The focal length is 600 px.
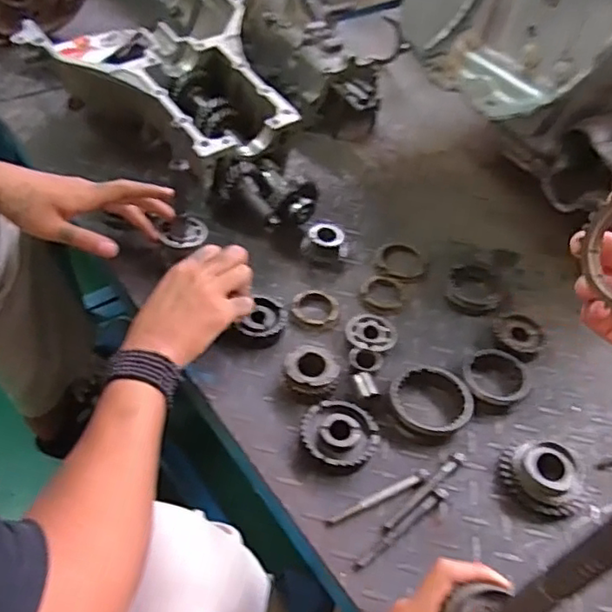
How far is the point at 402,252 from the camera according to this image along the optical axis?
736mm

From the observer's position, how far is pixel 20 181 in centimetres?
60.9

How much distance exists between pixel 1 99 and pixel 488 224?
697 mm

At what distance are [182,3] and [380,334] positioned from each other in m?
0.653

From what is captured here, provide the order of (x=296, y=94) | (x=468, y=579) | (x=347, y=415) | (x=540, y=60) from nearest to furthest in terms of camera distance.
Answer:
(x=468, y=579), (x=347, y=415), (x=540, y=60), (x=296, y=94)

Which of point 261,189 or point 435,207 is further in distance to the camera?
point 435,207

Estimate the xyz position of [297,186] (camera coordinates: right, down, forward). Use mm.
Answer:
(-10, -134, 709)

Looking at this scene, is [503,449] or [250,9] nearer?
[503,449]

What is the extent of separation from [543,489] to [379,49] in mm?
838

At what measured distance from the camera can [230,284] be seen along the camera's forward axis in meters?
0.596

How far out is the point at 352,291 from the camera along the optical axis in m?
0.701

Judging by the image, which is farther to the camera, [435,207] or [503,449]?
[435,207]

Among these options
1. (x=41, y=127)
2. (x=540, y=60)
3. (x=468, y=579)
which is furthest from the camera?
(x=41, y=127)

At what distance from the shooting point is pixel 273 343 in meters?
0.620

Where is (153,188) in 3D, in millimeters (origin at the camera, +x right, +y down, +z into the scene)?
(-157, -119, 633)

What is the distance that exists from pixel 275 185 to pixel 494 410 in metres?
0.363

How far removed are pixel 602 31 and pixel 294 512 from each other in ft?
1.739

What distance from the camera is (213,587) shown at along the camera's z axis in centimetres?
40.5

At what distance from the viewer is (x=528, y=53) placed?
65.9 cm

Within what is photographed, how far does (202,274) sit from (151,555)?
0.274m

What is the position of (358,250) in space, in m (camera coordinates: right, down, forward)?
(0.063, -0.064, 0.741)

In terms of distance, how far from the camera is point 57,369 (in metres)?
0.928

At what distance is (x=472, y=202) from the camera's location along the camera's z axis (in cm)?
83.6
